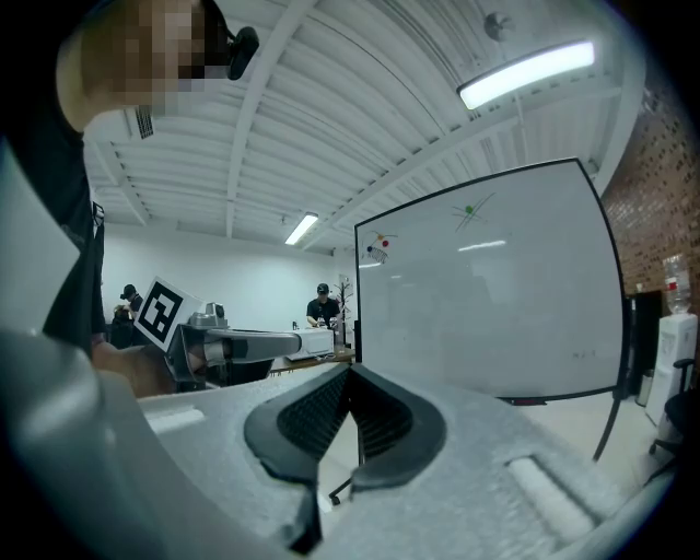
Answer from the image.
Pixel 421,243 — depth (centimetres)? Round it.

About 70 cm

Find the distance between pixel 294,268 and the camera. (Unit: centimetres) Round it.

About 383 cm

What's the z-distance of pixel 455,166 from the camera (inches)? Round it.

About 67 in

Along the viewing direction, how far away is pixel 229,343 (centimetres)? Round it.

About 15 cm

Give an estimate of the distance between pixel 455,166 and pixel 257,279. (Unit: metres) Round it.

About 4.00 m

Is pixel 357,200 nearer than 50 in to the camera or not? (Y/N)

N

